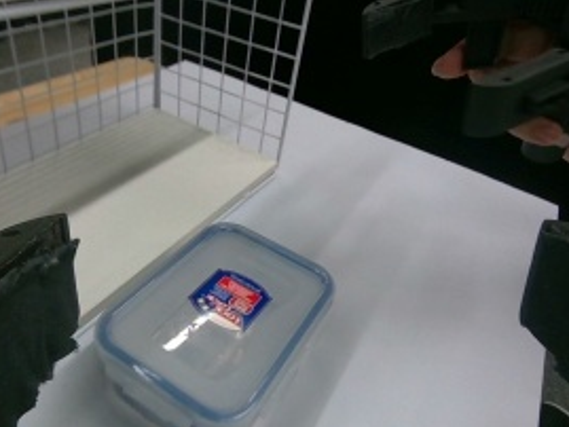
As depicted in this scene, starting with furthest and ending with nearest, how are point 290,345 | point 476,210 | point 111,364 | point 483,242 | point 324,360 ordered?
point 476,210
point 483,242
point 324,360
point 290,345
point 111,364

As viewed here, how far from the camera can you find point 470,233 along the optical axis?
437 mm

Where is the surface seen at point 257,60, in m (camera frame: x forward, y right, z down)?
(0.780, -0.048, -0.260)

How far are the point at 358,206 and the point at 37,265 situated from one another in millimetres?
383

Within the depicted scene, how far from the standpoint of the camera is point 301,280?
0.275 metres

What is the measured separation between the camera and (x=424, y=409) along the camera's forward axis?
278 millimetres

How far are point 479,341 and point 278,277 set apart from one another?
0.162 meters

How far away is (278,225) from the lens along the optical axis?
1.290ft

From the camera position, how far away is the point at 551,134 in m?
0.230

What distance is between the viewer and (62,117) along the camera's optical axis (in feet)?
1.505

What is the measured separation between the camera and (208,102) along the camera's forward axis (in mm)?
554

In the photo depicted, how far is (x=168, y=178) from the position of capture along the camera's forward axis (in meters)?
0.392

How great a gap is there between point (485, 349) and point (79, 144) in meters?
0.372

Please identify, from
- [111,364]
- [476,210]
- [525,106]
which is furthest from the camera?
[476,210]

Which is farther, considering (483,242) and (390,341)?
(483,242)

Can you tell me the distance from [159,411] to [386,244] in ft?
0.816

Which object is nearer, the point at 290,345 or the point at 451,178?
the point at 290,345

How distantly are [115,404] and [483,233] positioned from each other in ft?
1.153

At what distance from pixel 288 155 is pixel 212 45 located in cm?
37.4

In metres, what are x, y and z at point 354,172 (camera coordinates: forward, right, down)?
(0.487, 0.072, -0.043)

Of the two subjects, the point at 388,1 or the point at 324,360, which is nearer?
the point at 388,1

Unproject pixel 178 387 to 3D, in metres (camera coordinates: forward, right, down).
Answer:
(0.204, -0.048, 0.079)

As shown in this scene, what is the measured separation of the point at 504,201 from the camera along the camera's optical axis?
1.628ft
